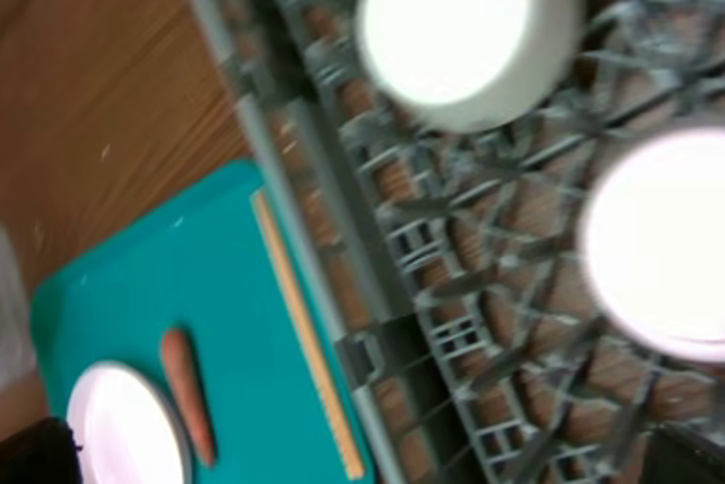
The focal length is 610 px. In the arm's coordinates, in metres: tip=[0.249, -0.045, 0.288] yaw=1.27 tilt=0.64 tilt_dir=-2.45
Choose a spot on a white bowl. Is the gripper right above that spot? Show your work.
White bowl: pixel (471, 8)
Going straight down, the gripper lands at: (604, 274)
Error right in the picture ≈ -0.067 m
Error up in the picture ≈ 0.126 m
Picture right, in the arm's axes = (cos(yaw), sin(yaw)) = (cos(1.27), sin(1.27)) = (0.296, 0.955)
Picture up, in the arm's axes = (-sin(yaw), cos(yaw)) = (-0.955, 0.296)
Move = error right · picture right + error up · picture up = -0.067 · (0.296, 0.955) + 0.126 · (-0.955, 0.296) = (-0.140, -0.027) m
Target = tip + move = (0.249, -0.045) + (-0.140, -0.027) = (0.109, -0.072) m
Distance to move = √((-0.140)² + (-0.027)²) = 0.143 m
Lined up (within 0.02 m)? 0.143 ≥ 0.02, so no
